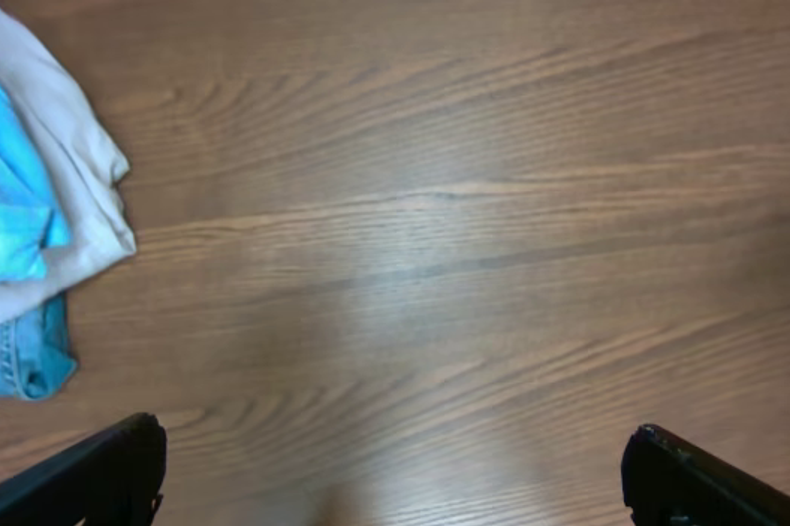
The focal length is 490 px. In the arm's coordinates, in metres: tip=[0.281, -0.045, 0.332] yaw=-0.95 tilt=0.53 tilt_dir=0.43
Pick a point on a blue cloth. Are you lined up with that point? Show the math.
Blue cloth: pixel (5, 360)
Spot straight below the gripper: (353, 331)
Gap right in the picture: about -0.268 m
Gap up in the picture: about -0.021 m
Picture right, in the arm's axes = (cos(yaw), sin(yaw)) = (cos(-0.95), sin(-0.95)) = (0.582, -0.813)
Picture up, in the arm's axes = (-sin(yaw), cos(yaw)) = (0.813, 0.582)
Move = gap right * picture right + gap up * picture up = -0.268 * (0.582, -0.813) + (-0.021) * (0.813, 0.582) = (-0.173, 0.206) m
New position = tip + move = (0.281, -0.045) + (-0.173, 0.206) = (0.108, 0.161) m
Length of the move = sqrt((-0.173)^2 + 0.206^2) = 0.269 m
Lined up (within 0.02 m)? 0.269 >= 0.02, so no
